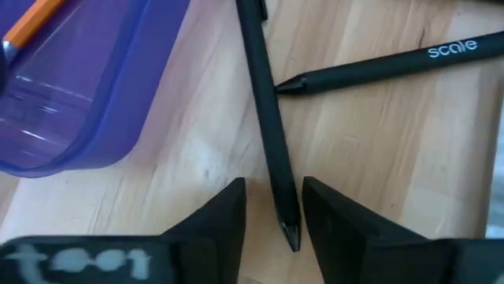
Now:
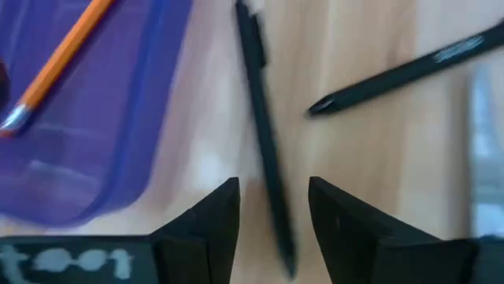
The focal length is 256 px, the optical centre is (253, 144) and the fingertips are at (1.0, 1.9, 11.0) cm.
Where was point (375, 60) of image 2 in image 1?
[402, 39]
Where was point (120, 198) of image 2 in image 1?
[100, 154]
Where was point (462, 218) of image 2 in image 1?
[478, 218]
